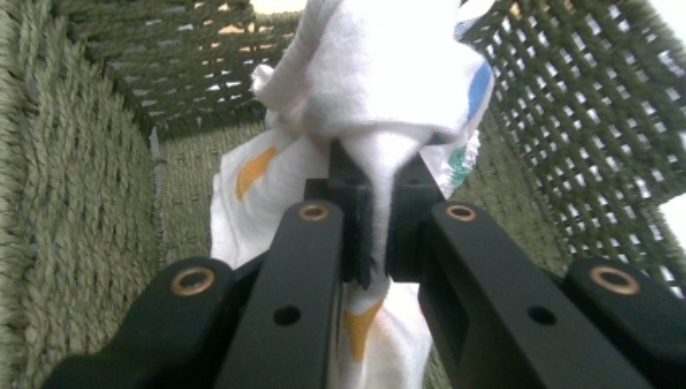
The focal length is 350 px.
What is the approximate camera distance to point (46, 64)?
0.14 m

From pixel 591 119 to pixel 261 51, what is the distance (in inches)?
7.52

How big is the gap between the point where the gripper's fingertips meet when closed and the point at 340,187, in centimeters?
2.3

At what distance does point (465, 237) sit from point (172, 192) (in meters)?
0.20

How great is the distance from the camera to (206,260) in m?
0.07

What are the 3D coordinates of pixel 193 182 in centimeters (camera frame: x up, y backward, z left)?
(0.8, -22.5, 9.6)

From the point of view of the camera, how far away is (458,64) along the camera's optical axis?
0.10 m

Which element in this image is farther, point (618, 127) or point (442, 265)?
point (618, 127)

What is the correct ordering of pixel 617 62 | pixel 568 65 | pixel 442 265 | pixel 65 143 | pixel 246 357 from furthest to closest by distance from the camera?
pixel 568 65 > pixel 617 62 > pixel 65 143 > pixel 442 265 > pixel 246 357

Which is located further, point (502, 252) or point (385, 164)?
point (385, 164)

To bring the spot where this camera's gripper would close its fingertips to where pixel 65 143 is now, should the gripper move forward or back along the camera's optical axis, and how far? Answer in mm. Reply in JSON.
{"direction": "forward", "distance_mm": 27}

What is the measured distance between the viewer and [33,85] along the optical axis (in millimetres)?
126

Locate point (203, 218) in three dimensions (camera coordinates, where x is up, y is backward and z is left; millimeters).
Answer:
(-14, -217, 87)

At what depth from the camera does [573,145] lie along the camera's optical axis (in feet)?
0.68

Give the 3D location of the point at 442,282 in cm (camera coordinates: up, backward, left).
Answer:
(-2.0, -7.8, -2.2)

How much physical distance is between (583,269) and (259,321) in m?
0.06

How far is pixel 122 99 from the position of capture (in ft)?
0.64

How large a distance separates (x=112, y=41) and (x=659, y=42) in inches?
9.96

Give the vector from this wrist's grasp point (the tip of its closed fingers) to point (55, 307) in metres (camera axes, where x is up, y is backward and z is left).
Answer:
(-0.041, -0.005, 0.098)

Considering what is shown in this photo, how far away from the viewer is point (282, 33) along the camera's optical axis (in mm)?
202

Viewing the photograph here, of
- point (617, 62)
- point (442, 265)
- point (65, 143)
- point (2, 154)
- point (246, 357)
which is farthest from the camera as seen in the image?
point (617, 62)

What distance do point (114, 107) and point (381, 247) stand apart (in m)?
0.17

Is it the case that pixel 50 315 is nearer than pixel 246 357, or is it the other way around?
pixel 246 357

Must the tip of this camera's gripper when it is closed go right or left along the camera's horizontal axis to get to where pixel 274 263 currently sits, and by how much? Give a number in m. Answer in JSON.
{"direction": "left", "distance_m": 0.017}

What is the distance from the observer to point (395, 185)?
91 mm

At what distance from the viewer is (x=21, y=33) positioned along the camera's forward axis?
12.7 centimetres

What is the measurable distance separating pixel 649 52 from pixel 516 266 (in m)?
0.16
